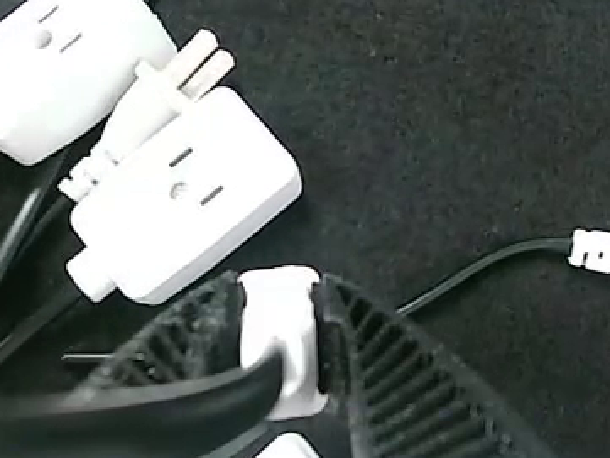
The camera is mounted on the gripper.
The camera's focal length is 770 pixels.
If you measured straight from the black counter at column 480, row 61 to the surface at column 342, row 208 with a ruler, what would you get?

The actual distance between the black counter at column 480, row 61 and the surface at column 342, row 208 is close to 54 millimetres.

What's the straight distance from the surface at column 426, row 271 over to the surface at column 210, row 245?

distance from the surface at column 426, row 271 to the surface at column 210, row 245 is roughly 53 millimetres

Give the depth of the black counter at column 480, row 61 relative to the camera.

In camera coordinates, the black counter at column 480, row 61 has a depth of 199 millimetres.

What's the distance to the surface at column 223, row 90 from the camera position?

Measured from the camera, the surface at column 223, row 90 is 178 millimetres away.

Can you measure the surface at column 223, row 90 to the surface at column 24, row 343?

The direct distance between the surface at column 223, row 90 and the surface at column 24, row 343 works out to 77 millimetres.

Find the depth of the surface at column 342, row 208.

The surface at column 342, row 208 appears at a camera distance of 192 millimetres.

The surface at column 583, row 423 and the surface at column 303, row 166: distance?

The vector from the surface at column 583, row 423 to the surface at column 303, row 166 has a length of 90 millimetres.

